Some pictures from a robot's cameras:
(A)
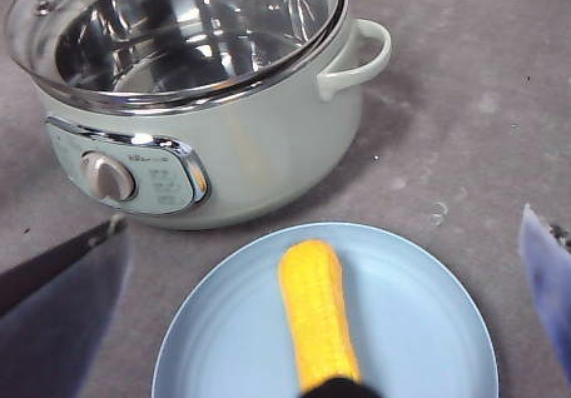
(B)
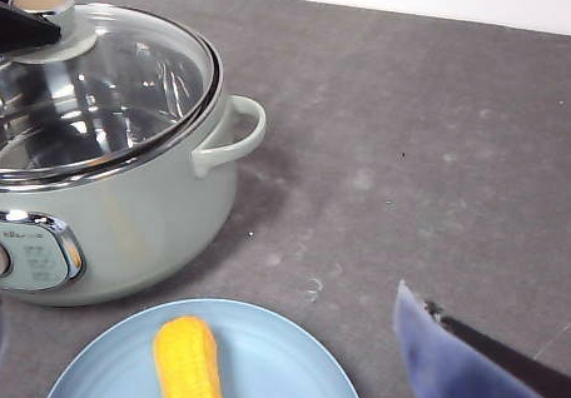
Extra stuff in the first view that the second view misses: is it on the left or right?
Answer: left
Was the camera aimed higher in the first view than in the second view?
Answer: no
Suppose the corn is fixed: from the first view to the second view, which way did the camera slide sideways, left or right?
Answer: right
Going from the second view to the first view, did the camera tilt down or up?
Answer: down
